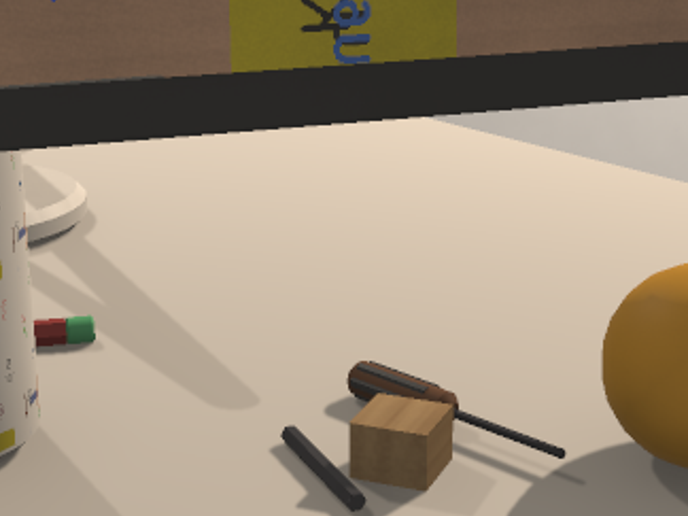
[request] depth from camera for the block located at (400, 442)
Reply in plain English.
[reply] About 459 mm.
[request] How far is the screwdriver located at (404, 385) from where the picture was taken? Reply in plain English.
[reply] The screwdriver located at (404, 385) sits about 511 mm away.
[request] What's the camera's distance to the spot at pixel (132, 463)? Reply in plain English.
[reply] The depth is 480 mm.
